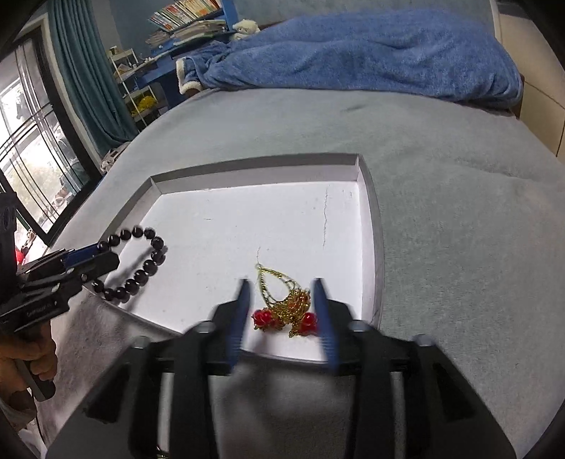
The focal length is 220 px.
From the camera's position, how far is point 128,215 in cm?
24.9

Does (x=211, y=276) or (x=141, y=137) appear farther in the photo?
(x=141, y=137)

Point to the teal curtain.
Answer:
(90, 70)

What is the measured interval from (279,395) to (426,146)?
365mm

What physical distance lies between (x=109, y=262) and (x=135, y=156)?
0.454 metres

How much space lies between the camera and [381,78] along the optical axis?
0.544m

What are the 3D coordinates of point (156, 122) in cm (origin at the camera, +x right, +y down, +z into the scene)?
(-41.1, -35.4, 57.3)

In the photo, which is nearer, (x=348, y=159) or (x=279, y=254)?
(x=279, y=254)

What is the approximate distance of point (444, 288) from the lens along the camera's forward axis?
13.4 cm

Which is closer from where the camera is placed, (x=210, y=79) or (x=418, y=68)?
(x=418, y=68)

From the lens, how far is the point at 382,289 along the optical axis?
0.110 meters

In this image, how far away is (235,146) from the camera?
14.20 inches

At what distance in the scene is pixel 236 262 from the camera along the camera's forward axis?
189 mm

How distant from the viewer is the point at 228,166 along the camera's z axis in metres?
0.248

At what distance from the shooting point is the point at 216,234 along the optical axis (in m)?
0.217

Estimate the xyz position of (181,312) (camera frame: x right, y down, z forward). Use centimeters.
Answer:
(-8.6, 7.0, 16.4)

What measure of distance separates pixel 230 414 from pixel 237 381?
0.027m

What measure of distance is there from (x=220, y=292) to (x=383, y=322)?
128mm
